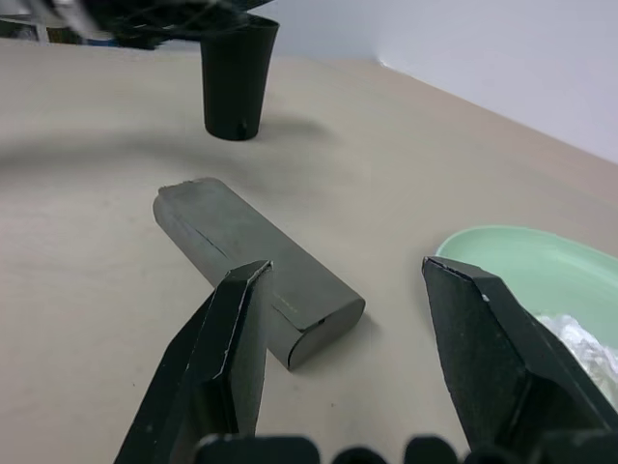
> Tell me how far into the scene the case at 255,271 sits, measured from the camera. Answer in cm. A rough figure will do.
The camera is 9cm from the case at 255,271.
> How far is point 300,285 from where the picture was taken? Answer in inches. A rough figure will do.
Roughly 8in from the viewpoint.
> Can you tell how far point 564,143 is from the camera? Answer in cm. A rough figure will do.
It's about 63cm away.
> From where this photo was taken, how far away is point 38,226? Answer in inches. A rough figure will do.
Estimated at 10in.
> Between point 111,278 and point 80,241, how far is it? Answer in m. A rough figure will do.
0.04m
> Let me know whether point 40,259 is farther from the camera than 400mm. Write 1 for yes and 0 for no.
0
